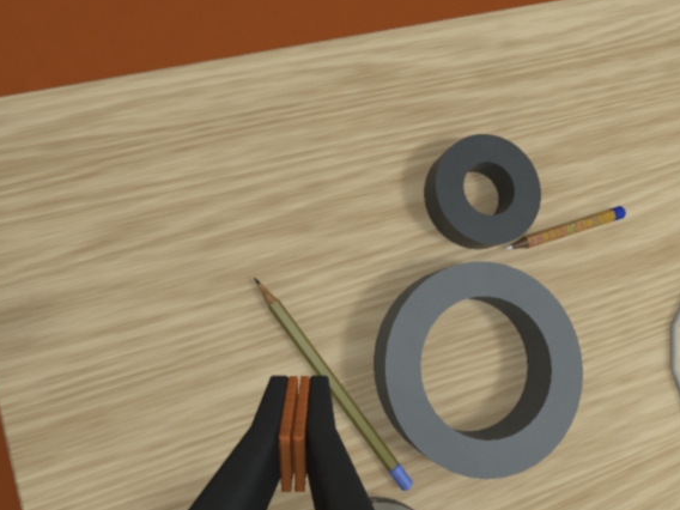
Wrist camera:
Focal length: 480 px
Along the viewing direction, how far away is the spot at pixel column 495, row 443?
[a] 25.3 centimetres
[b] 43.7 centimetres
a
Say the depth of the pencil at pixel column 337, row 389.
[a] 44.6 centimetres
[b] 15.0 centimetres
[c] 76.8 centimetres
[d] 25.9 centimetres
d
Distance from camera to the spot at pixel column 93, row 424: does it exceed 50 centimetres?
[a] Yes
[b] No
b
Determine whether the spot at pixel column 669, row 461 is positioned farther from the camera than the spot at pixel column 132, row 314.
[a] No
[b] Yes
b
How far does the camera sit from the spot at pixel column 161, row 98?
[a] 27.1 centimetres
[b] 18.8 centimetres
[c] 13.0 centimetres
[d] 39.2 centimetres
a
